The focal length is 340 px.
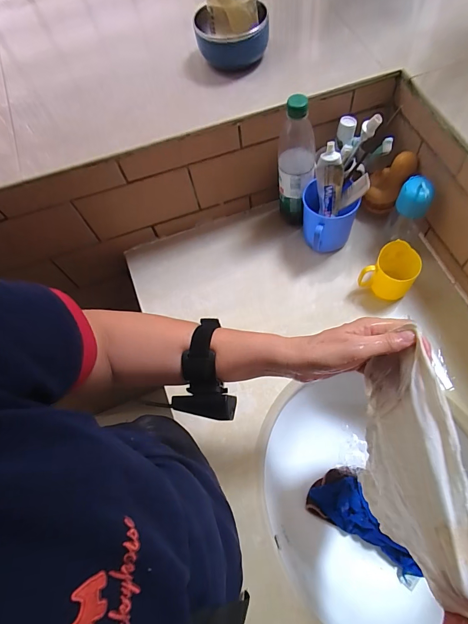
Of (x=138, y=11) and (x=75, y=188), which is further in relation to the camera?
(x=138, y=11)

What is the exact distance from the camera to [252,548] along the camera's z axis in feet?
1.471

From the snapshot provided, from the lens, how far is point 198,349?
1.202 ft

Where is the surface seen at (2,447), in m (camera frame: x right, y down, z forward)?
(-0.130, 0.080, 0.201)

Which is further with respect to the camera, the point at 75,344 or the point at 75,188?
the point at 75,188

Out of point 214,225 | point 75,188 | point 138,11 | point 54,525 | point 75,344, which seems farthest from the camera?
point 138,11

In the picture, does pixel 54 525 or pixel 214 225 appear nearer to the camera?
pixel 54 525

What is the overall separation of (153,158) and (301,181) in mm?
242

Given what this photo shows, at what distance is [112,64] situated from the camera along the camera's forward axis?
0.733 meters

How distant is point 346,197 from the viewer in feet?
2.014

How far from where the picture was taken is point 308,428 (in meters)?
0.634

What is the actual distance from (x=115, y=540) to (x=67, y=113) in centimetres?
84.4

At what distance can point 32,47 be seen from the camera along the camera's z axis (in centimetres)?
79.7

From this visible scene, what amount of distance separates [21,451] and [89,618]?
0.108 metres

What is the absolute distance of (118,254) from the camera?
0.725 m

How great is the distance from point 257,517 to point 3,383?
402mm

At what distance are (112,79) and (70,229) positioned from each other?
301mm

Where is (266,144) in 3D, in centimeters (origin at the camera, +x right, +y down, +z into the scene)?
(6.4, -27.8, 62.8)

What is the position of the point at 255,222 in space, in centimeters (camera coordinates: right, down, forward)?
(5.2, -17.2, 72.1)

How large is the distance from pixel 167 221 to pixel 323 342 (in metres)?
0.471

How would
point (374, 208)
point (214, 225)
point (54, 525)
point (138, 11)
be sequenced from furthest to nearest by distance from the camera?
point (138, 11), point (214, 225), point (374, 208), point (54, 525)

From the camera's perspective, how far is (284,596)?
16.09 inches

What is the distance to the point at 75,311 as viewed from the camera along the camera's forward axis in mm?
347
